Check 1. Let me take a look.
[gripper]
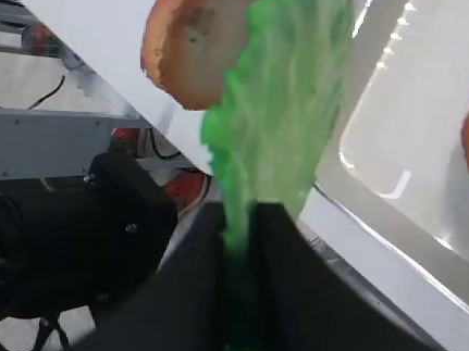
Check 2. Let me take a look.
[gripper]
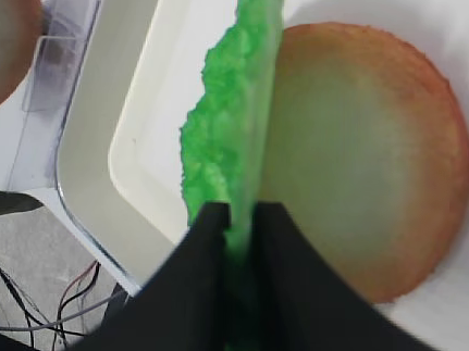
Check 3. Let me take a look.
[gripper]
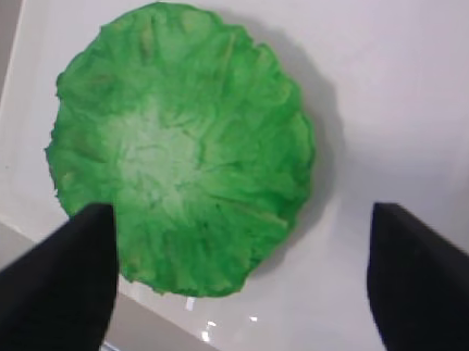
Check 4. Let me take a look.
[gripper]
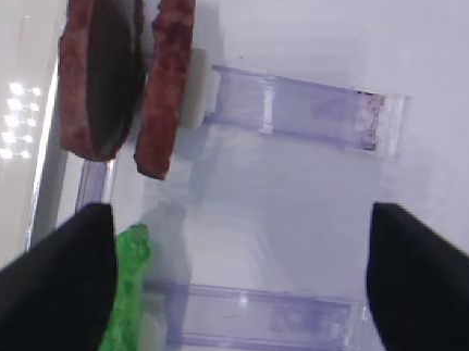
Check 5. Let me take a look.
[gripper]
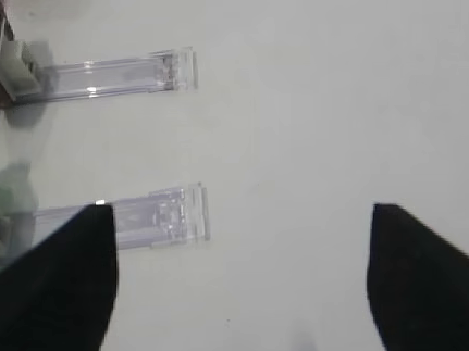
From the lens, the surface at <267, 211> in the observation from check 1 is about 11.3 cm away.
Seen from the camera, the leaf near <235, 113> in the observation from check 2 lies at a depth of 11.3 cm.
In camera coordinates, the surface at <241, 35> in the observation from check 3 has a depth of 19.4 cm.
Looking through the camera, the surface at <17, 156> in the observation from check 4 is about 29.1 cm away.
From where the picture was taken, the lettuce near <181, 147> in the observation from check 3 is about 20.3 cm away.
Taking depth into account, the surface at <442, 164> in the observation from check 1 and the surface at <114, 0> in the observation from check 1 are 32.1 cm apart.
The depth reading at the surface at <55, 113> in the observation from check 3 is 26.8 cm.
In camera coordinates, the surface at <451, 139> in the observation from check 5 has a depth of 37.3 cm.
